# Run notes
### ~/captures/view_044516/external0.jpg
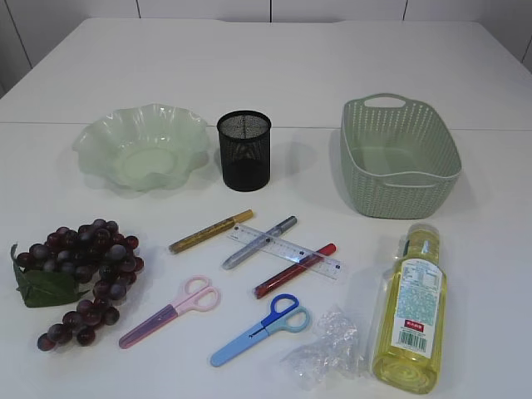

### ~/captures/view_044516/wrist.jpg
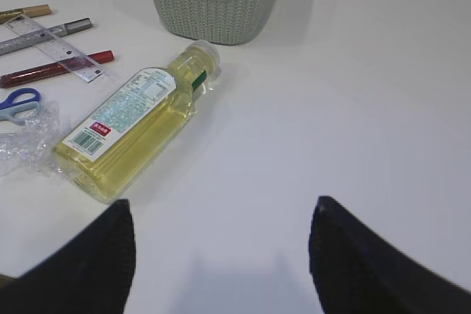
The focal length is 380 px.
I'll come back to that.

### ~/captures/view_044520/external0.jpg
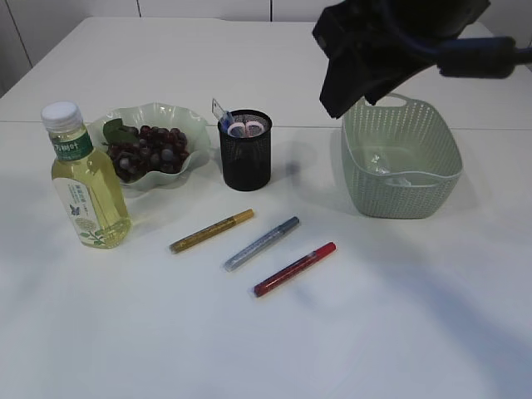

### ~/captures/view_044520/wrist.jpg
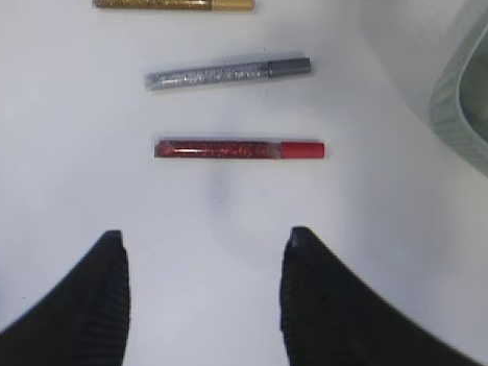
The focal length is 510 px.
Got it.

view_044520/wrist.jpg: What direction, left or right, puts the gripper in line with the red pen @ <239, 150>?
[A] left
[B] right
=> [B]
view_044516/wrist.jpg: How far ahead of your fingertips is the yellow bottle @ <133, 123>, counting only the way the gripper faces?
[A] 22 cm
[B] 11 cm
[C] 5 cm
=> [A]
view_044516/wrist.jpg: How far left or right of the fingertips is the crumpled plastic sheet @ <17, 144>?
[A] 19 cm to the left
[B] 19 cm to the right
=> [A]
